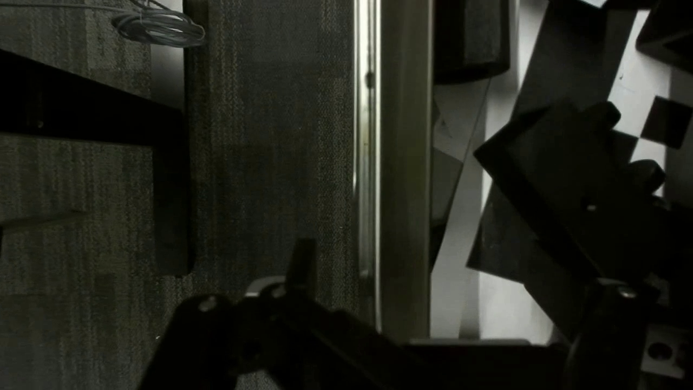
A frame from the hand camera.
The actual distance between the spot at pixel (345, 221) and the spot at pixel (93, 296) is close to 23.6 inches.
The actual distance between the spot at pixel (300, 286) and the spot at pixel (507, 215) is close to 4.6 inches.
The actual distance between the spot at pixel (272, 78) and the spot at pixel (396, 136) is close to 31.6 inches.
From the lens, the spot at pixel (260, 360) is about 4.5 inches away.
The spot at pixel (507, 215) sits 7.5 inches from the camera.
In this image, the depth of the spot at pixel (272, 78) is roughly 34.2 inches.
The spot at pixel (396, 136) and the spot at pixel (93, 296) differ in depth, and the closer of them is the spot at pixel (396, 136).
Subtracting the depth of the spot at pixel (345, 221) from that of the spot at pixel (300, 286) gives -30.9 inches.
